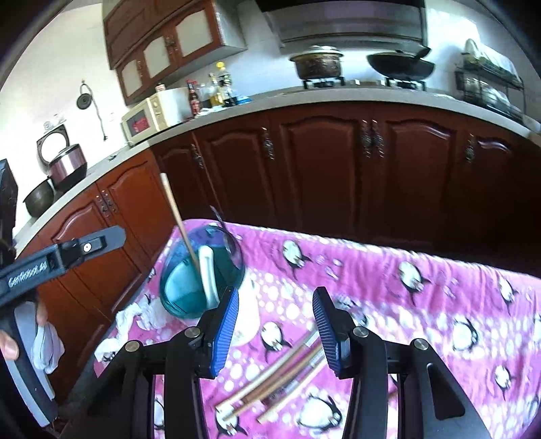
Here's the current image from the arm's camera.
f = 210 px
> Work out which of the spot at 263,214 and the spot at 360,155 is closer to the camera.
spot at 360,155
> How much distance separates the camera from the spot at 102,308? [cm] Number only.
82.7
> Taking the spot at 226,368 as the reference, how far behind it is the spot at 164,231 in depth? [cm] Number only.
99.3
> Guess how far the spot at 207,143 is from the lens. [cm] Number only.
89.7
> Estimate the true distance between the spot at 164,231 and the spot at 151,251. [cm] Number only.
16.2
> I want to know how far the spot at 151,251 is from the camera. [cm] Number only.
115.6
